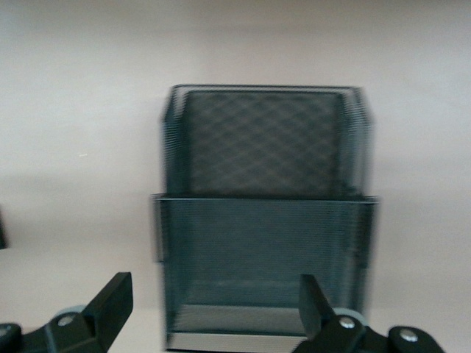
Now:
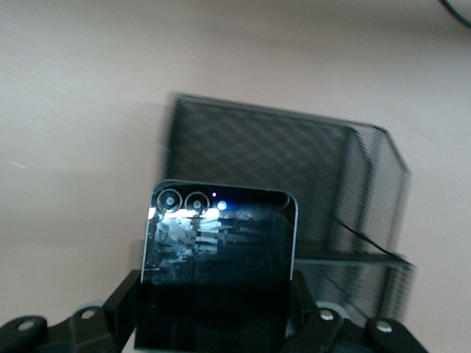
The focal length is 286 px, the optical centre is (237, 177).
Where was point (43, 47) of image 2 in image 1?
[87, 68]
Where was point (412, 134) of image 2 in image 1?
[409, 91]
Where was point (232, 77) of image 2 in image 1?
[227, 66]
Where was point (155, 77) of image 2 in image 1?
[166, 76]
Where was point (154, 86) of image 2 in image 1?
[167, 83]
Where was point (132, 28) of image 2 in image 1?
[145, 41]
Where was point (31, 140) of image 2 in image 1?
[86, 137]
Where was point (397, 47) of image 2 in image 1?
[381, 9]
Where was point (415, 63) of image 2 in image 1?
[402, 21]
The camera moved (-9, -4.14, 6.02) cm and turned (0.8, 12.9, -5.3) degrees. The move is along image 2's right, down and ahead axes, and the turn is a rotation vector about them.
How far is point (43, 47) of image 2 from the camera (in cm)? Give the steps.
Match in image 1: (87, 68)
Lens distortion: small
Corrected for the turn = (87, 68) rotated by (-0.8, -12.9, 5.3) degrees = (7, 37)
Parallax in x = 7 - 43 = -36 px
Pixels from centre = 7 - 237 = -230 px
Depth = (focal length * move right - pixels from centre * move ahead) / parallax = (286 * (-9) - (-230) * 6.02) / (-36) = (-2574 - (-1384.6)) / (-36) = -1189.4 / (-36) = 33.0 cm
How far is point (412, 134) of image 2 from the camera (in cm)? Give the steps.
Match in image 1: (409, 91)
Lens distortion: small
Corrected for the turn = (409, 91) rotated by (-0.8, -12.9, 5.3) degrees = (336, 115)
Parallax in x = 336 - 412 = -76 px
Pixels from centre = 336 - 237 = 99 px
Depth = (focal length * move right - pixels from centre * move ahead) / parallax = (286 * (-9) - 99 * 6.02) / (-76) = (-2574 - 595.98) / (-76) = -3169.98 / (-76) = 41.7 cm
